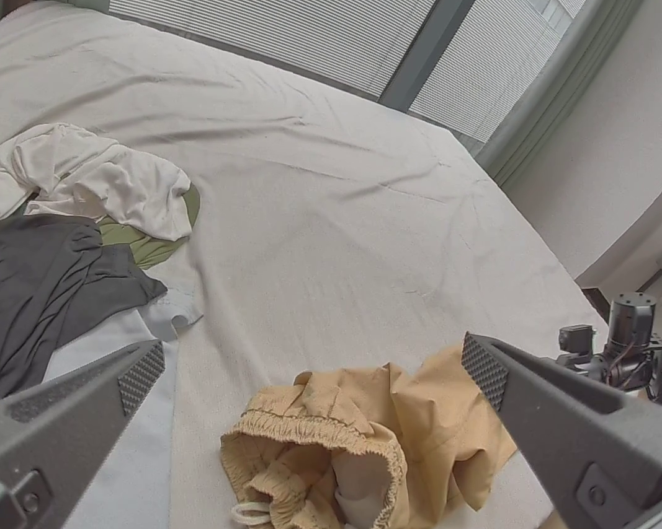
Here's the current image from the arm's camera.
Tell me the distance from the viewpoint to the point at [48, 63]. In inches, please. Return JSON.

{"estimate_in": 17.8}

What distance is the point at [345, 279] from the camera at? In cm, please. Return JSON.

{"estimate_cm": 54.1}

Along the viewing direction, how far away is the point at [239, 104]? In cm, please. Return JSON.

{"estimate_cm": 73.5}

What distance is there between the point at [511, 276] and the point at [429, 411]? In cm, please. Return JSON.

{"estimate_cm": 63.6}

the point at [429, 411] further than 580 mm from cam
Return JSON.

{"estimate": false}

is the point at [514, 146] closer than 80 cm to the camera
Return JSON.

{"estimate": false}

